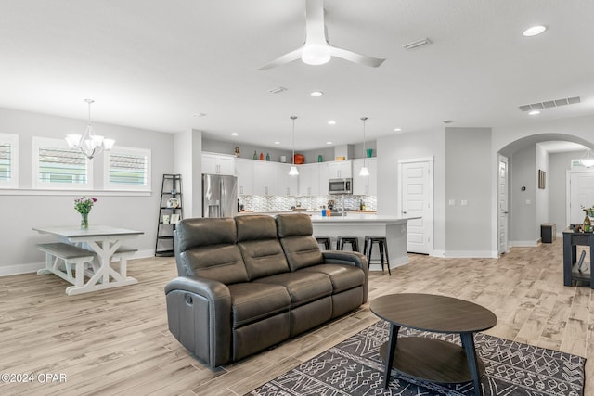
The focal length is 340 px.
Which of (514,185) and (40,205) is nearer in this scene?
(40,205)

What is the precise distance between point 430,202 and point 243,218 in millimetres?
5118

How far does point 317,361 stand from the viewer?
2557 mm

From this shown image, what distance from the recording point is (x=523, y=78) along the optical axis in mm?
4219

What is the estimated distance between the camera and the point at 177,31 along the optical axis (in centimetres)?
305

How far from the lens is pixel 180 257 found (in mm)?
2928

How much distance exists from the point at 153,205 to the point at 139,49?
173 inches

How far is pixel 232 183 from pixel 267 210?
2.14 meters

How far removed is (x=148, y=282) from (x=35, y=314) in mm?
1517

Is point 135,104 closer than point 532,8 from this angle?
No

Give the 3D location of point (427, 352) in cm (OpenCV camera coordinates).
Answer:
(94, 111, 244)

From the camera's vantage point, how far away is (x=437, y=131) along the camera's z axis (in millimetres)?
7188

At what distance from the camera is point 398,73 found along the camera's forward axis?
4.05 m

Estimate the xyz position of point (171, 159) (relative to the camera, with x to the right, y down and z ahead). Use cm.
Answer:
(-279, -86, 752)

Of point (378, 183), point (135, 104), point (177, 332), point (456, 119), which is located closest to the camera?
point (177, 332)

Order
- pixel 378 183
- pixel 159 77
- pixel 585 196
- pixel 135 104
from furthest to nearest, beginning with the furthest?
pixel 585 196, pixel 378 183, pixel 135 104, pixel 159 77

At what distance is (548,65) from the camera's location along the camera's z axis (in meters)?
3.81

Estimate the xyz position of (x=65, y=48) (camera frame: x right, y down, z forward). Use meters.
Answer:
(-2.30, -1.48, 3.37)

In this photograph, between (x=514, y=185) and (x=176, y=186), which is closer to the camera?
(x=176, y=186)

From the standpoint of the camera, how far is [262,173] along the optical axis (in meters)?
9.21

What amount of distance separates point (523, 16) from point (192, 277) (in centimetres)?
344

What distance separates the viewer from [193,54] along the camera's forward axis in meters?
3.52

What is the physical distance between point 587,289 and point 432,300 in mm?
3504
